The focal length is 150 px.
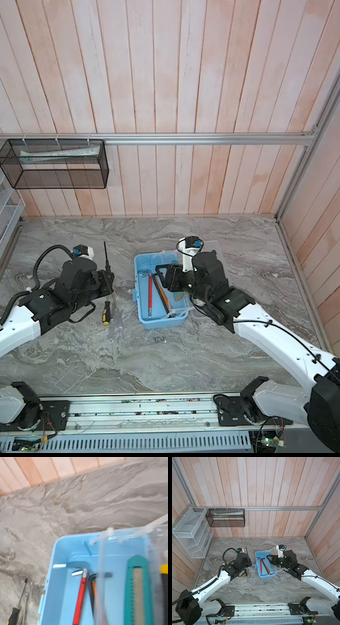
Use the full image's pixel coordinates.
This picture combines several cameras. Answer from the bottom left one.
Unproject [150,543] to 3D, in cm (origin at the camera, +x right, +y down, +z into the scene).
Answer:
(8.6, 0.5, 26.2)

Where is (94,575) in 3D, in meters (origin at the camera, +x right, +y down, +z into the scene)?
(0.017, 0.064, 0.318)

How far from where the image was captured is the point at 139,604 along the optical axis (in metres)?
0.214

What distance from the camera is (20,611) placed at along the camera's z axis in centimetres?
33.2

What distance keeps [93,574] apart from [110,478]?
266 millimetres

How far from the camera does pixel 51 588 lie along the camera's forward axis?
10.90 inches

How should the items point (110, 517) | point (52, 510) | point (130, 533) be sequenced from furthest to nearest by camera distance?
1. point (52, 510)
2. point (110, 517)
3. point (130, 533)

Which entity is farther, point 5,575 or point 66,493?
point 66,493

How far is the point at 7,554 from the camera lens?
0.444 m

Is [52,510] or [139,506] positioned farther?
[52,510]

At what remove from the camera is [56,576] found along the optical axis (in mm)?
300

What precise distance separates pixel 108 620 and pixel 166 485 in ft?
0.938

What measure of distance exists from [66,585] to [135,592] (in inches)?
6.03

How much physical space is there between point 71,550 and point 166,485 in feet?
0.755

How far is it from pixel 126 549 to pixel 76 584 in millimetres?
113

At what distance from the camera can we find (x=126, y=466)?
1.532 feet

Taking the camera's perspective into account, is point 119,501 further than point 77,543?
Yes

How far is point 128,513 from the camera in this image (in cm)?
39.1

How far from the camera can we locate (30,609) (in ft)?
1.078

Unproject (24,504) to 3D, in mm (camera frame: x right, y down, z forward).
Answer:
(-228, -134, 548)

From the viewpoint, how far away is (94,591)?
306 mm

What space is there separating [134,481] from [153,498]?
2.67 inches

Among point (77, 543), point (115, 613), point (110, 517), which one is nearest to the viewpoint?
point (115, 613)
